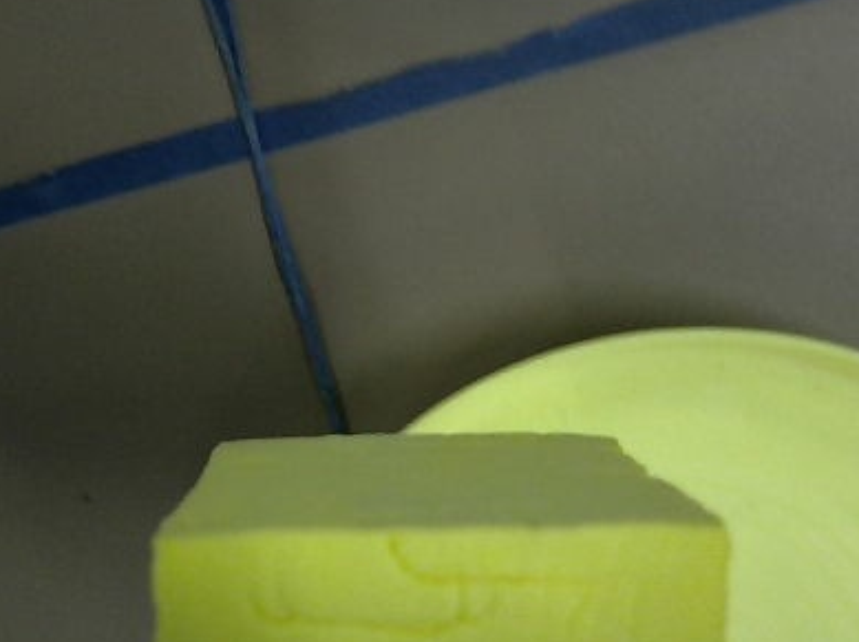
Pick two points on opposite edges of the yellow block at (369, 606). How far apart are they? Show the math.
Physical size: about 6.2 cm
Edges: (155, 606), (725, 606)
Apparent size = 725 - 155 = 570 px
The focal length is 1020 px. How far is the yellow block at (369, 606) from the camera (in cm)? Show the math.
Depth = focal length * physical size / apparent size = 1020 * 6.2 / 570 = 11.1 cm
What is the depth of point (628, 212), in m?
0.231
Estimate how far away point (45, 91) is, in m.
0.240
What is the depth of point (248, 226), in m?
0.240
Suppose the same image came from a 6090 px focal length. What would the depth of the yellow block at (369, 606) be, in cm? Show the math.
Depth = focal length * physical size / apparent size = 6090 * 6.2 / 570 = 66.2 cm
